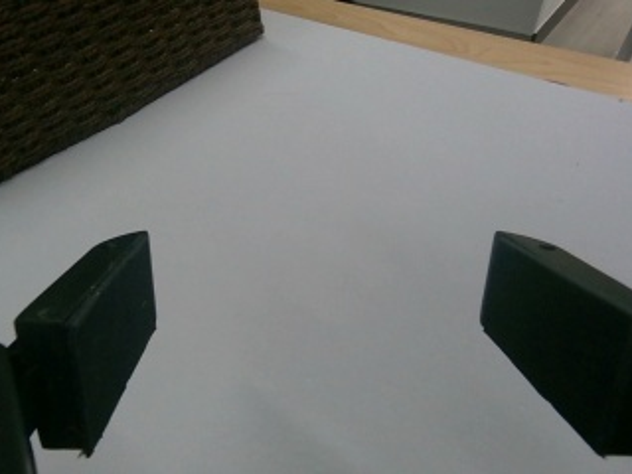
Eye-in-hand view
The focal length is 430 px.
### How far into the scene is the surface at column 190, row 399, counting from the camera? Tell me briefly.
From the viewpoint of this photo, the surface at column 190, row 399 is 20.3 cm away.

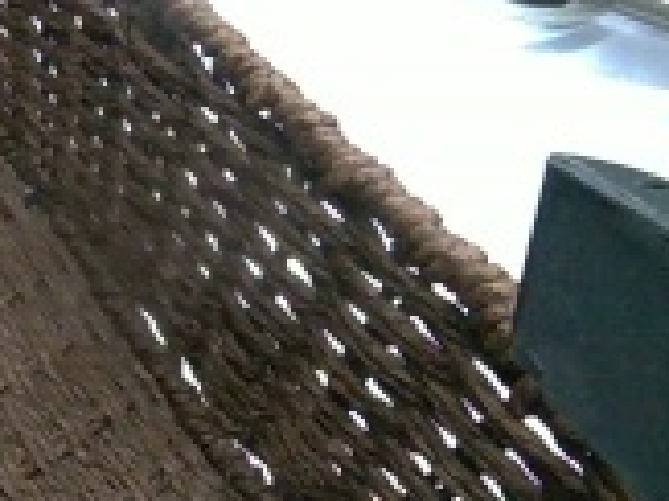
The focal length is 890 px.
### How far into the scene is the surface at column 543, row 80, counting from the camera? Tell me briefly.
From the viewpoint of this photo, the surface at column 543, row 80 is 41.2 cm away.

